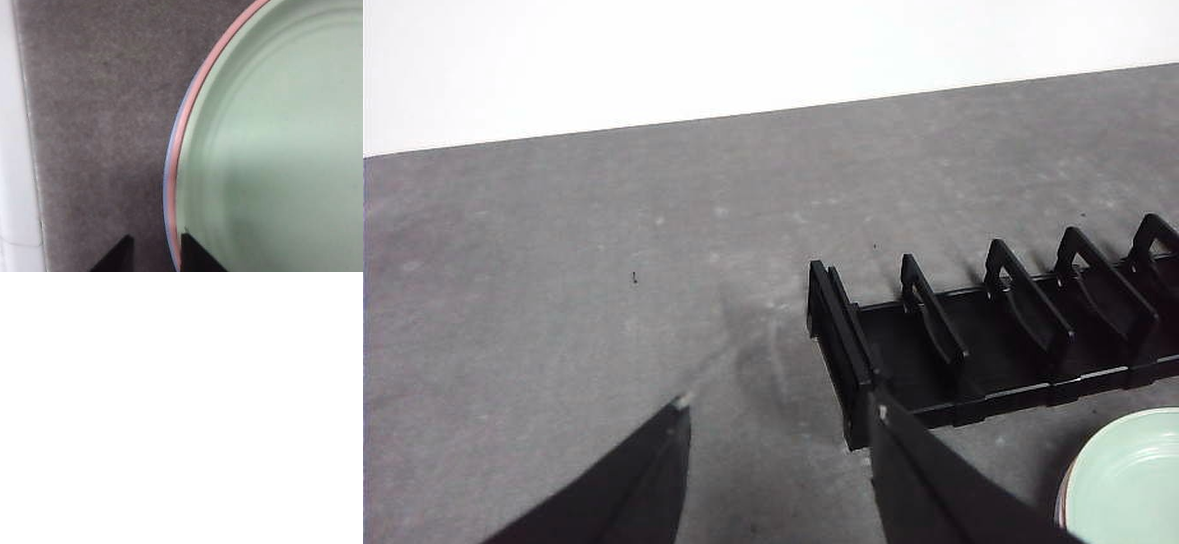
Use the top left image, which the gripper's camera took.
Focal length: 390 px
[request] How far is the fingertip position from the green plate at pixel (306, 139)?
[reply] 4.1 inches
